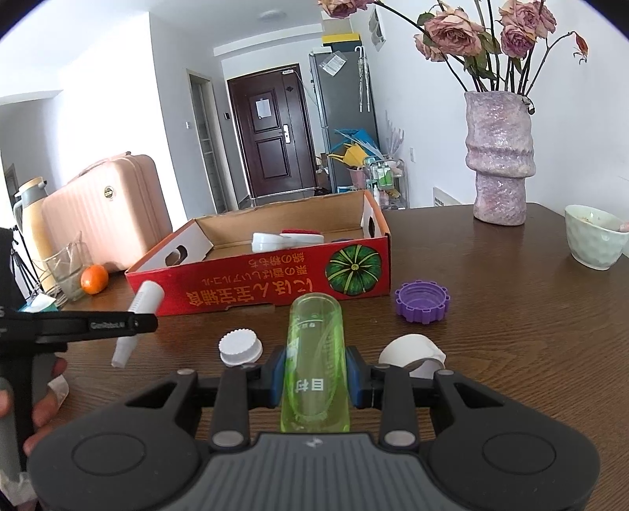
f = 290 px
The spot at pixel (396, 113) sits 180.7 cm from the camera.
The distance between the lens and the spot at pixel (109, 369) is 26.8 cm.
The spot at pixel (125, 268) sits 53.0 cm from the camera.
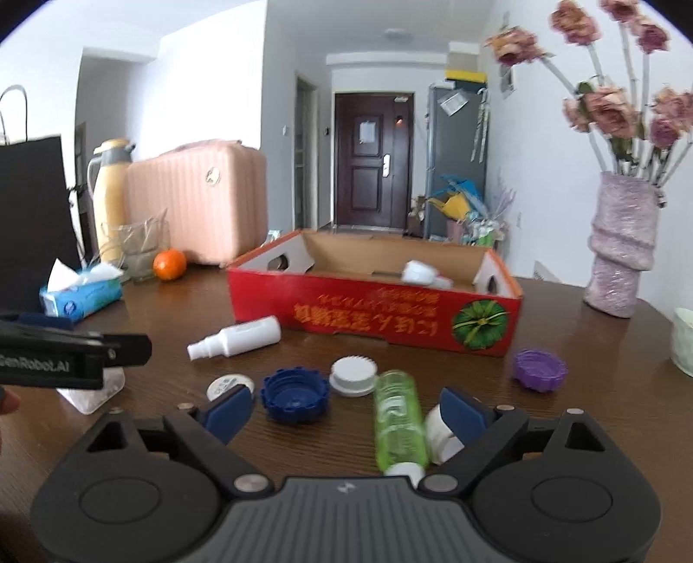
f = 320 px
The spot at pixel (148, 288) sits 49.3 cm from the camera.
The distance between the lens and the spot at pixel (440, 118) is 247.0 cm.
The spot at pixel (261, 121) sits 241.6 cm from the camera.
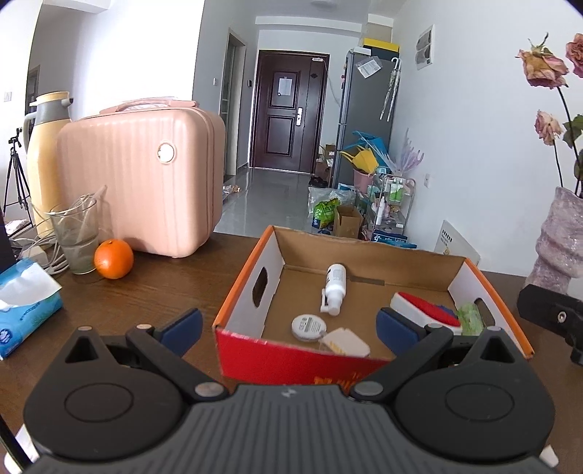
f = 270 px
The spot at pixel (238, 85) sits 341.8 cm from the camera.
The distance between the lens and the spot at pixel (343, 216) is 233.9 cm.
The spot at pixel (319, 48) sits 359.7 cm from the camera.
